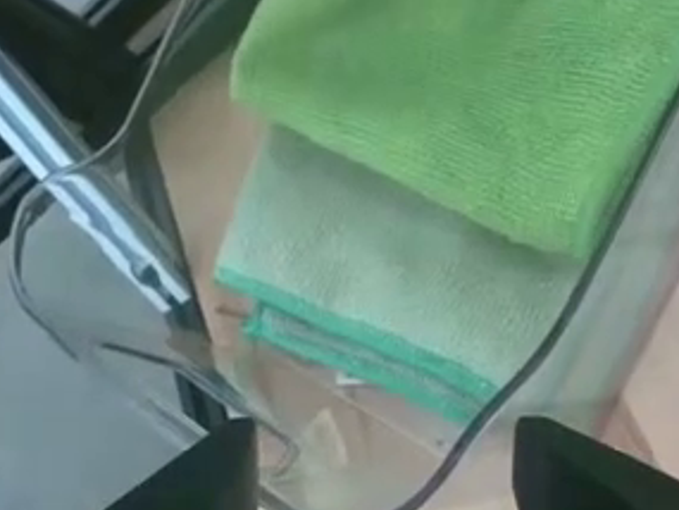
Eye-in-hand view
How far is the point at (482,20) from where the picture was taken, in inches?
9.8 in.
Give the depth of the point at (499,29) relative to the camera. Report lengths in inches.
9.7 in.
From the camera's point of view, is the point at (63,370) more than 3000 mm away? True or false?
False.
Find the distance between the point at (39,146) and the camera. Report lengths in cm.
32.2 cm.
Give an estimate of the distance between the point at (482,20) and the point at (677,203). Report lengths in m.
0.082 m.
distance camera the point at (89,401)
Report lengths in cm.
152.6 cm.
